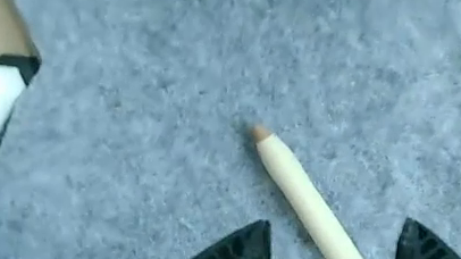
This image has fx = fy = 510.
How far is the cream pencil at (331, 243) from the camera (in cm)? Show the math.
Real size ≈ 1.1 cm
Edge pixels: (321, 251), (346, 234)
Size in the image = √((346 − 321)² + (251 − 234)²) = 30 px
Distance from the camera = focal length × real size / size in the image = 510 × 1.1 / 30 = 18.7 cm
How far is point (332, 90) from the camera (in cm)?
17.5
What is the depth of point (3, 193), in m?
0.175
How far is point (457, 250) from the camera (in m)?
0.183
